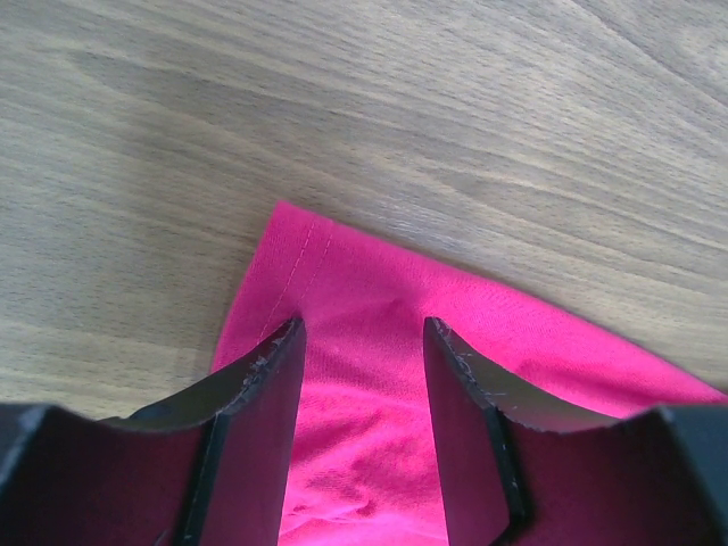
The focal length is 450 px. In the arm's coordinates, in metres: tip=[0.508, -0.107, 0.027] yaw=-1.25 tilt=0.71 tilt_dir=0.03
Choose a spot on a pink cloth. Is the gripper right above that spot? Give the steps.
Pink cloth: pixel (362, 480)
Spot straight below the gripper: (354, 312)
Gap right in the picture ~ 0.002 m
Gap up in the picture ~ -0.070 m
Picture right, in the arm's axes = (cos(yaw), sin(yaw)) = (cos(-1.25), sin(-1.25)) = (0.315, -0.949)
Picture up, in the arm's axes = (-sin(yaw), cos(yaw)) = (0.949, 0.315)
Move = gap right * picture right + gap up * picture up = 0.002 * (0.315, -0.949) + (-0.070) * (0.949, 0.315) = (-0.066, -0.024) m
Goal = tip + move = (0.508, -0.107) + (-0.066, -0.024) = (0.442, -0.131) m
Length of the move = sqrt((-0.066)**2 + (-0.024)**2) = 0.070 m
Lined up (within 0.02 m)? 0.070 >= 0.02, so no
